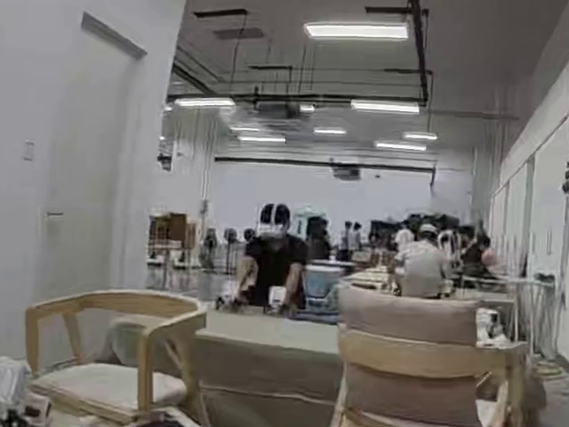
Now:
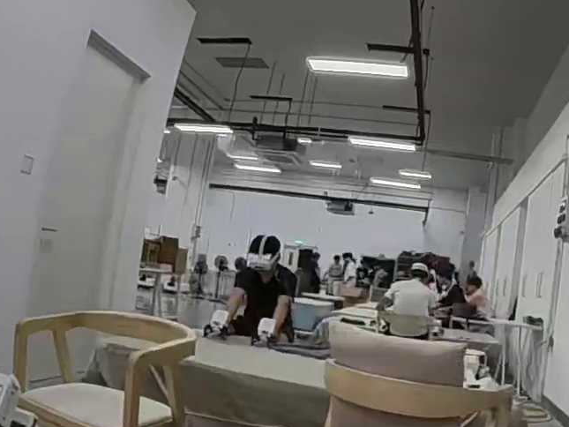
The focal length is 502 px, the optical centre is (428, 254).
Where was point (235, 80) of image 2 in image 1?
[234, 52]
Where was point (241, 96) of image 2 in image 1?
[240, 68]
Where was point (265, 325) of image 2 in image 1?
[276, 294]
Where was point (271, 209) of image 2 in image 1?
[277, 178]
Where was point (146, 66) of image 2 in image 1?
[143, 44]
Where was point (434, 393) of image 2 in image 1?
[448, 353]
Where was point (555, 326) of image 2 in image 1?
[567, 282]
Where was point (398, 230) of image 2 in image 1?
[405, 193]
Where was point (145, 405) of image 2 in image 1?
[159, 381]
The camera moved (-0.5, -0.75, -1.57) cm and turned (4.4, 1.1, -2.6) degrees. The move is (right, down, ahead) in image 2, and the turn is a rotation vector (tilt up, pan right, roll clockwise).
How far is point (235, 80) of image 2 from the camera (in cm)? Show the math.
Match in image 1: (234, 52)
Lens distortion: too large to triangulate
Depth ≈ 922.4 cm
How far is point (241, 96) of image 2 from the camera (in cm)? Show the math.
Match in image 1: (240, 68)
Lens distortion: too large to triangulate
Depth ≈ 921.2 cm
